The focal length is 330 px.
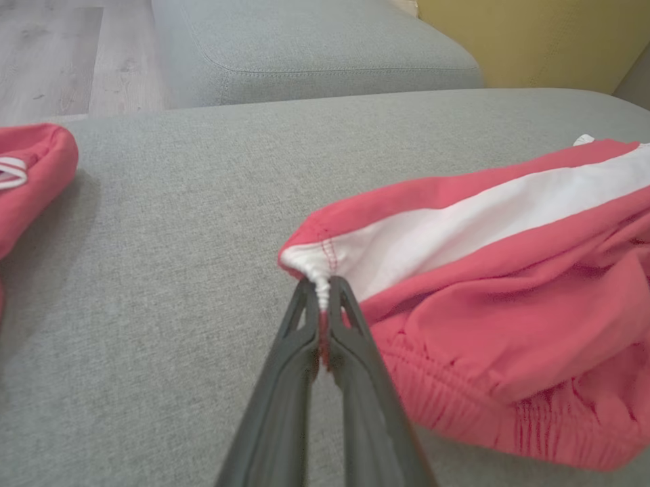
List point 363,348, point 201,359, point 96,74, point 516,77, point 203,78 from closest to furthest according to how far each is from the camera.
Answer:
1. point 363,348
2. point 201,359
3. point 203,78
4. point 516,77
5. point 96,74

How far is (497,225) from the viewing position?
0.15m

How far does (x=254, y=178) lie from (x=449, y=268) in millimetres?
147

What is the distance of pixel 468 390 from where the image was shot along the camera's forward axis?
0.10 metres

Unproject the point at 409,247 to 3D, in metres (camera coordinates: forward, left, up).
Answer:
(0.130, -0.033, -0.002)

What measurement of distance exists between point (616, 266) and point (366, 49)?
1.793 ft

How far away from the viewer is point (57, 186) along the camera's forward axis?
6.76 inches

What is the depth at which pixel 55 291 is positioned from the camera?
0.15 m

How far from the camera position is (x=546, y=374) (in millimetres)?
101

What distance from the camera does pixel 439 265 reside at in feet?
0.44

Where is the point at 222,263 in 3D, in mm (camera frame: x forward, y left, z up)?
(173, 54, -11)

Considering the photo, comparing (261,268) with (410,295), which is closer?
(410,295)

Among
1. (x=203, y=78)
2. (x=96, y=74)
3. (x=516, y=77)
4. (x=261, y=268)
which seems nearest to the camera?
(x=261, y=268)

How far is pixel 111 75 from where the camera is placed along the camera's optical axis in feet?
3.88

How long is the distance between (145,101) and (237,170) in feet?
3.51

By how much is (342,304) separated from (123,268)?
129 mm

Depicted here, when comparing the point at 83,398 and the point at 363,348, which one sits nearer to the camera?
the point at 363,348

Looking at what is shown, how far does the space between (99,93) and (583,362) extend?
139.1 centimetres

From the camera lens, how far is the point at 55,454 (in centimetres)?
10.9

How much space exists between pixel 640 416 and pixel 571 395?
27 mm

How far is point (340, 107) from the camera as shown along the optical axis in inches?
13.21

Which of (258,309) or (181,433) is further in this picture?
(258,309)

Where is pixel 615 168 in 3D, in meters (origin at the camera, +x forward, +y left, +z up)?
(0.196, -0.175, 0.046)
